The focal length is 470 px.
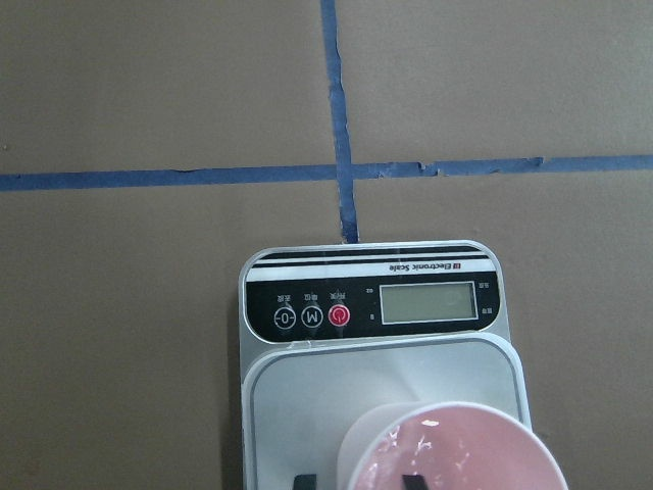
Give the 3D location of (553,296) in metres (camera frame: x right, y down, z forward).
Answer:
(0.141, 0.030, 0.295)

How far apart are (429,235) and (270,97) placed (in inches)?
5.18

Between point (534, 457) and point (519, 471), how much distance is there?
0.033 ft

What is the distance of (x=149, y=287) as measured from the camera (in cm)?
27.1

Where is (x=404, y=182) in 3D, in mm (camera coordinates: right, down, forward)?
(49, -41, 298)

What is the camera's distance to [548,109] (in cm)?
31.8

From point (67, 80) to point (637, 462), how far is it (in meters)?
0.414

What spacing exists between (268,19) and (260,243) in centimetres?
14.8

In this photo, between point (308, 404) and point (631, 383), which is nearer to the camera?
point (308, 404)

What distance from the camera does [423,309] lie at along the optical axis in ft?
0.870

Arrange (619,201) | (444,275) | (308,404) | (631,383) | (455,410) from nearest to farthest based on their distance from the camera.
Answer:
(455,410) < (308,404) < (444,275) < (631,383) < (619,201)

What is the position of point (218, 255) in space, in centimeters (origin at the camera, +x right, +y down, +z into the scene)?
(-6.3, 0.5, 27.8)

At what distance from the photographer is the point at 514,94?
1.042 ft

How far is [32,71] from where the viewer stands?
287mm

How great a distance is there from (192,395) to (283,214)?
0.377ft

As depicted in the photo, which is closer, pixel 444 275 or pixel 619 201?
pixel 444 275

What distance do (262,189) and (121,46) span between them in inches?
4.99

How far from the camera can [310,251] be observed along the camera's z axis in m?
0.265

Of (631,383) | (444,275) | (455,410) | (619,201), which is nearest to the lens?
(455,410)

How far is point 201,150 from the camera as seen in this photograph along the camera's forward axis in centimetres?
28.9

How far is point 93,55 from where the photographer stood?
0.959 feet

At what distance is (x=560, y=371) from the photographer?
0.943 feet

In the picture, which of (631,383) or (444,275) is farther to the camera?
(631,383)
